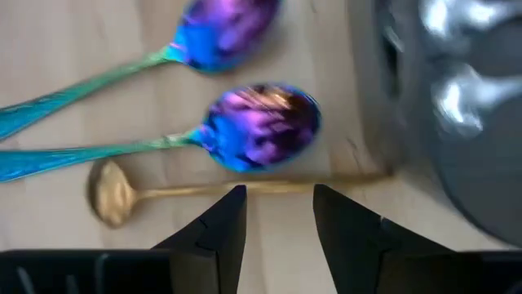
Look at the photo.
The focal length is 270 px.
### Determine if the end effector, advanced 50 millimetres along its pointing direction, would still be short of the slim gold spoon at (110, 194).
no

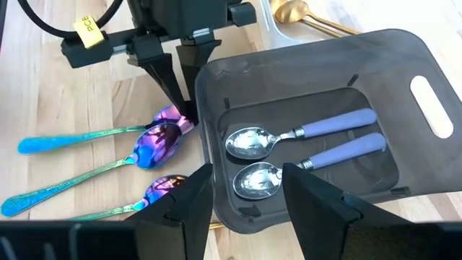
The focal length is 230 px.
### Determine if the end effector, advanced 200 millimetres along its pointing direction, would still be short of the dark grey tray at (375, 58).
no

